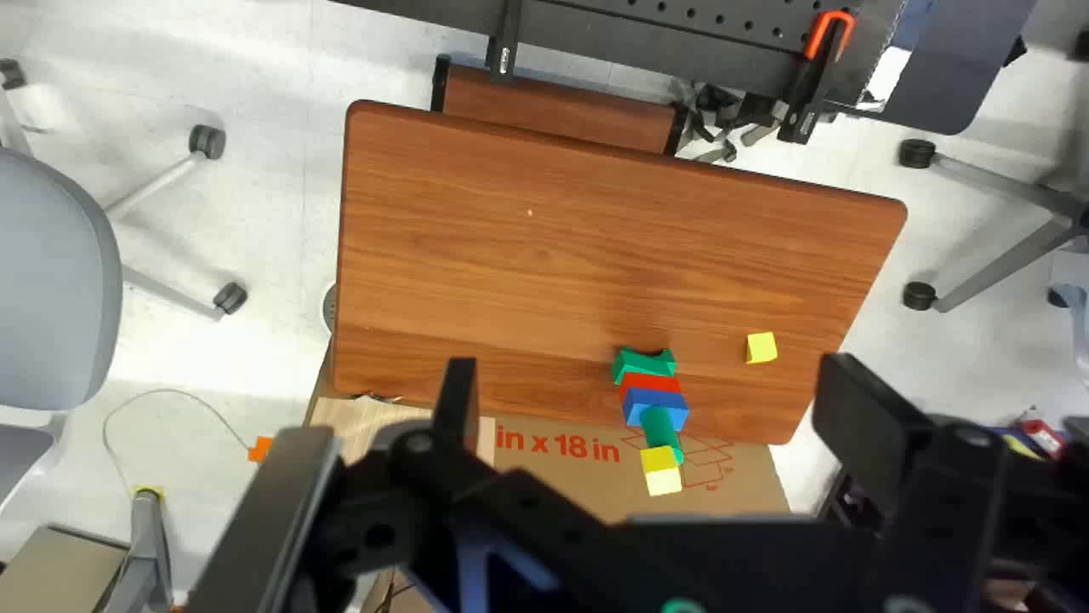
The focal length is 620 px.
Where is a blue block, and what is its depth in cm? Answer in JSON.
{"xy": [641, 398], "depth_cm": 64.6}
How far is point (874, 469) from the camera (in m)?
0.134
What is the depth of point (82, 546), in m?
1.855
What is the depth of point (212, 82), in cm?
126.2
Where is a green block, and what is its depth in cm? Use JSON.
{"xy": [633, 363], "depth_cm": 70.2}
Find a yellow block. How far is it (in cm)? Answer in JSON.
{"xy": [656, 458], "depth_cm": 57.7}
